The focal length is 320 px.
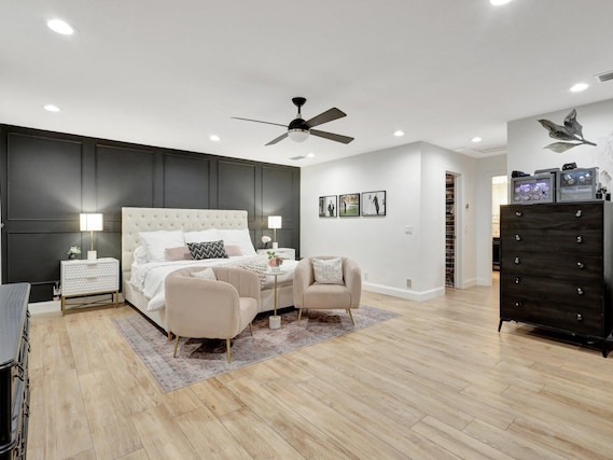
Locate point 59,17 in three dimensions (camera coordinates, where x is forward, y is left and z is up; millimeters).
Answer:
(2129, 1607, 1386)

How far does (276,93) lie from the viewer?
327cm

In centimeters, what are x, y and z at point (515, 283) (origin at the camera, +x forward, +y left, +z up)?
(355, -242, -62)

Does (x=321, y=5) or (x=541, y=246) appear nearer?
(x=321, y=5)

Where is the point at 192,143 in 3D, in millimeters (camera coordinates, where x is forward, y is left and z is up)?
(5400, 1913, 1452)

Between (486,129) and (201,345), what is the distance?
4.67 m

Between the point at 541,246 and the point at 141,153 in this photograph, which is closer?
the point at 541,246

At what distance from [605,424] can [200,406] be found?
8.96 ft

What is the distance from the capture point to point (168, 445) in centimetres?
191

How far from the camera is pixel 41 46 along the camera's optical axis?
2.48 m

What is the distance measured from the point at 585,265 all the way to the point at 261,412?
3.36 m

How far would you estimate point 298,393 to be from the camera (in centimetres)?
245

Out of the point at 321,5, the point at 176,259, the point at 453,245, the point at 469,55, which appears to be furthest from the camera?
the point at 453,245

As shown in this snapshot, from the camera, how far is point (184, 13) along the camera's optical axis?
6.76ft

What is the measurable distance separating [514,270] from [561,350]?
90 centimetres

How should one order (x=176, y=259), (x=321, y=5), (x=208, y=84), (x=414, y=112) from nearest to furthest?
(x=321, y=5) → (x=208, y=84) → (x=414, y=112) → (x=176, y=259)

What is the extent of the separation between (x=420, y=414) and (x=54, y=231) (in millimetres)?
5409

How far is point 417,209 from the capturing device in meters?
5.15

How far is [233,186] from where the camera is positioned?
21.5 feet

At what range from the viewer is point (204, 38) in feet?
7.64

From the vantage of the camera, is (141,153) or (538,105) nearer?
(538,105)

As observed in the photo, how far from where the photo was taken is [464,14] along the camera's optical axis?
1.99 meters

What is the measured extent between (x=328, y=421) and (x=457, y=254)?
504 cm
